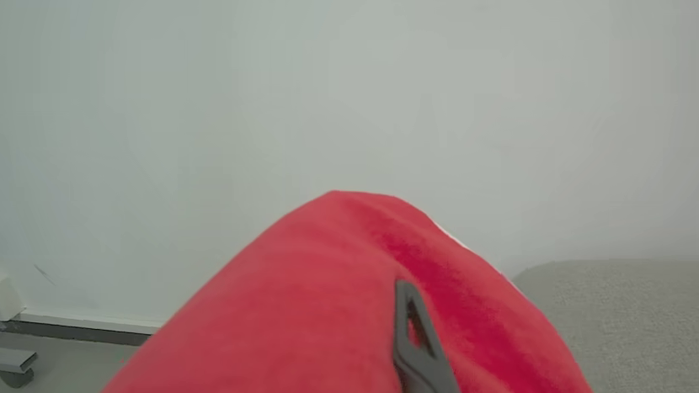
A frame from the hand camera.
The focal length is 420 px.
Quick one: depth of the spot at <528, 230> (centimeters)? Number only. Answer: 61.4
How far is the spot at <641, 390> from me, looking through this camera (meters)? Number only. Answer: 0.272
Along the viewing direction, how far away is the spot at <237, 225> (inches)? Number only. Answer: 29.1
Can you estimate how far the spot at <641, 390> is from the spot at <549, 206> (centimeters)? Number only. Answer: 35.5
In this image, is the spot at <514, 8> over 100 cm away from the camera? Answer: no
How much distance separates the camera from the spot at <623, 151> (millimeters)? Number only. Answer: 541
